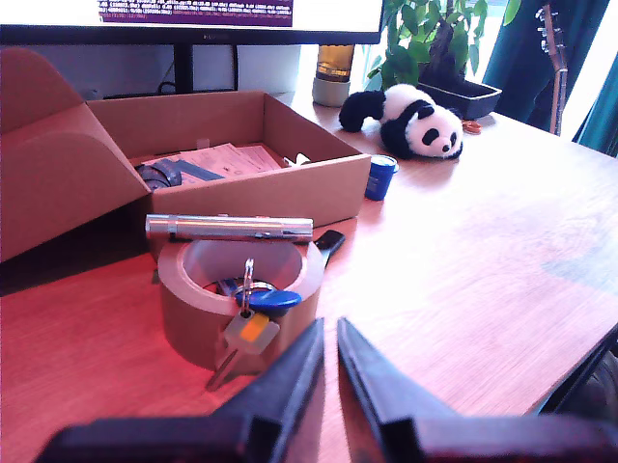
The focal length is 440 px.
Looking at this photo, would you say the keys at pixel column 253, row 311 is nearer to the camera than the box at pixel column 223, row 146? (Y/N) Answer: Y.
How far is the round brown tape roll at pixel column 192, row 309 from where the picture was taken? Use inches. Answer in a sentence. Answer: Along the camera's viewing axis, the round brown tape roll at pixel column 192, row 309 is 9.6 in out.
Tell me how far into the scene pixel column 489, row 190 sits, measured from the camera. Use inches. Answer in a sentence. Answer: The depth of pixel column 489, row 190 is 21.4 in.
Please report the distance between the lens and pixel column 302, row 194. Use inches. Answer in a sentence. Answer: The estimated depth of pixel column 302, row 194 from the camera is 15.0 in.
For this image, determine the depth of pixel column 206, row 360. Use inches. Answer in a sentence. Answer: Pixel column 206, row 360 lies at roughly 10.3 in from the camera.
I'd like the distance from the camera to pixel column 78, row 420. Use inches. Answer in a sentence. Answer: The camera's distance to pixel column 78, row 420 comes out to 9.1 in.
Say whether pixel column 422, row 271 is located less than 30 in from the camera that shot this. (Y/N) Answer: Y.
